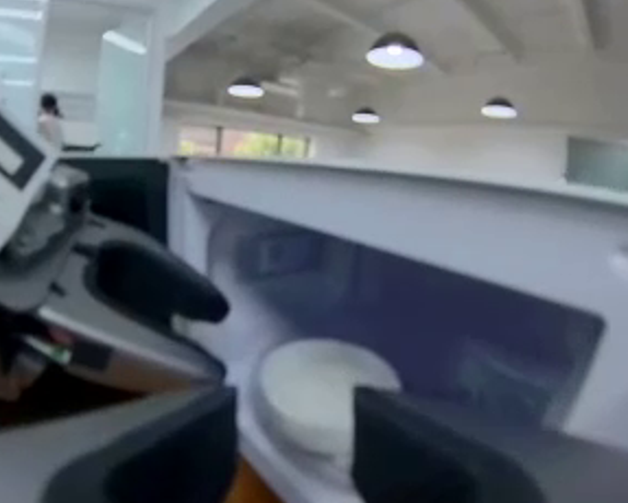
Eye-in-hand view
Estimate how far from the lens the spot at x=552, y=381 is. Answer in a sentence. The range from the camera to the spot at x=552, y=381 is 29.7 cm.
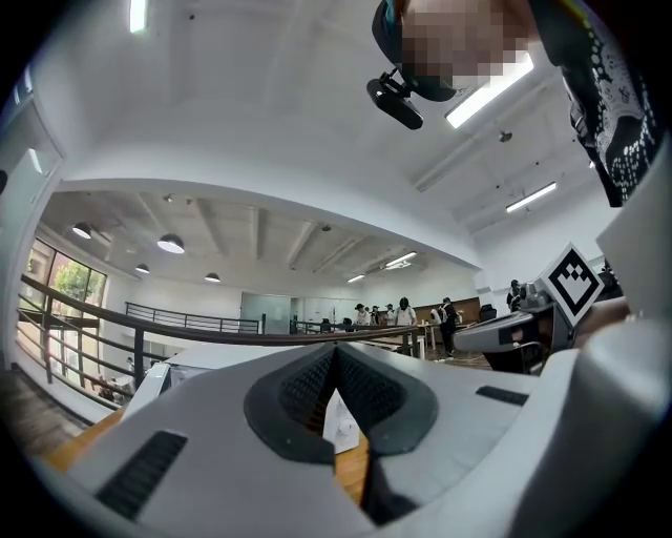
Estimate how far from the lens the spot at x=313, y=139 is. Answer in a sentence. The range from the camera to the spot at x=313, y=139 is 175.7 cm.
